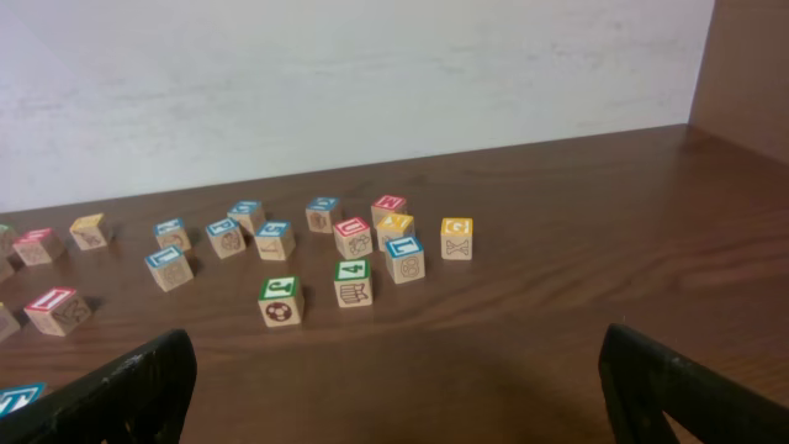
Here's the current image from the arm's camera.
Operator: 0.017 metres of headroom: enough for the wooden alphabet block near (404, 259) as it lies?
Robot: No
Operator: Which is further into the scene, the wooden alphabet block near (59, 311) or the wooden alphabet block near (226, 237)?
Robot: wooden alphabet block near (226, 237)
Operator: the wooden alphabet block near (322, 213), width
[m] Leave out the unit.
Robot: 0.038
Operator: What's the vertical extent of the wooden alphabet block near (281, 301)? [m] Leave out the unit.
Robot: 0.031
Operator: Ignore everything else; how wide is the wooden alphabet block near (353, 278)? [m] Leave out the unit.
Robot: 0.030
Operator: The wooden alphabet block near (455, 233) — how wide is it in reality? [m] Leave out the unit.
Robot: 0.029
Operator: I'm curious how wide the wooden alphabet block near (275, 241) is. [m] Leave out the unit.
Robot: 0.039
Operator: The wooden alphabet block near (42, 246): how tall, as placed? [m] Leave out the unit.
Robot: 0.032
